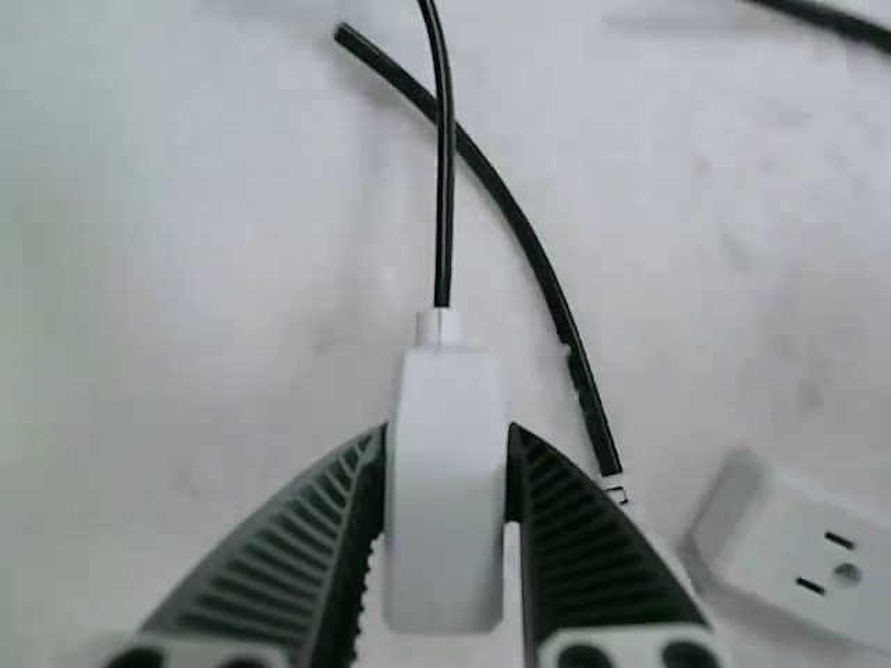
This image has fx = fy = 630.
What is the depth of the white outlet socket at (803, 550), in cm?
13.9
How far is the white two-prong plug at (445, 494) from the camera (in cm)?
11.1
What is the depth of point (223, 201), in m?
0.137
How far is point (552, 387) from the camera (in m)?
0.142
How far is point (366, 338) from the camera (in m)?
0.142
